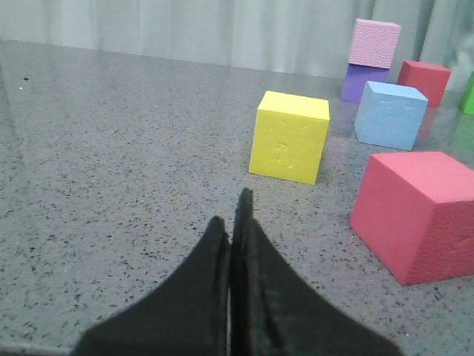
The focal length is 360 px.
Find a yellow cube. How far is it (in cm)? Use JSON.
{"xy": [289, 136], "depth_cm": 30.6}
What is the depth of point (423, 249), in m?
0.21
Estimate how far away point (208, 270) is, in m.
0.09
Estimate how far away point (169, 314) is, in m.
0.06
